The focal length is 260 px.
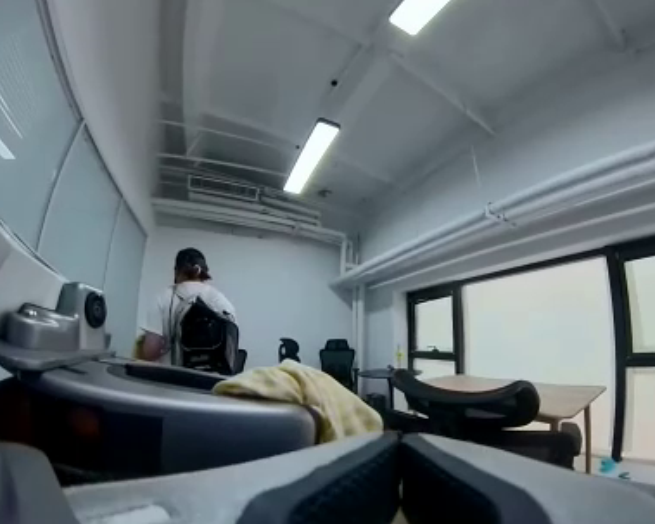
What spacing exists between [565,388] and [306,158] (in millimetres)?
3179

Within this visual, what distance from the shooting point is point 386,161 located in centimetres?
355.4

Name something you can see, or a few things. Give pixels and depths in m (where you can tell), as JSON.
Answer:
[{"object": "person", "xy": [156, 322]}, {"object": "chair", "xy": [476, 396], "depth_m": 0.420}]

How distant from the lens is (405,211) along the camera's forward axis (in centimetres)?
368.8

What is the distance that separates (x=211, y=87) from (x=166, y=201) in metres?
1.824

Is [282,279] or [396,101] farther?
[282,279]

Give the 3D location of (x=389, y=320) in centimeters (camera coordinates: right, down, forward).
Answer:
(92.9, 88.7, 383.0)

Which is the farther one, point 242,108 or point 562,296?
point 242,108

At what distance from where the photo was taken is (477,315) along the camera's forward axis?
8.902 ft

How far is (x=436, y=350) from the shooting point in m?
3.199

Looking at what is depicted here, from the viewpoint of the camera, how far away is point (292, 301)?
4.479 metres

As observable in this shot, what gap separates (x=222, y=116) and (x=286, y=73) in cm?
102.9

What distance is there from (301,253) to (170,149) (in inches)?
104.37

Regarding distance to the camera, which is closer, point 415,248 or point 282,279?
point 415,248

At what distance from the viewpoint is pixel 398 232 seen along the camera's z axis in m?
3.756

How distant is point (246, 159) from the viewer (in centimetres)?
392.4

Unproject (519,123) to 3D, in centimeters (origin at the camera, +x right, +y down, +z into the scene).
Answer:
(180.1, -148.1, 207.3)

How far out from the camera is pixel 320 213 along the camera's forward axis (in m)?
4.593
